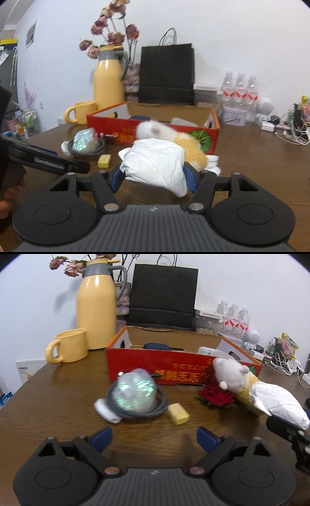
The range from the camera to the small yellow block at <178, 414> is 0.195 meters.
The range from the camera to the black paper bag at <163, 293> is 0.490 meters.
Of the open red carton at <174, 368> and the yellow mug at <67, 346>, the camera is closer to the open red carton.
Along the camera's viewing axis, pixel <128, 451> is 0.151 meters out.
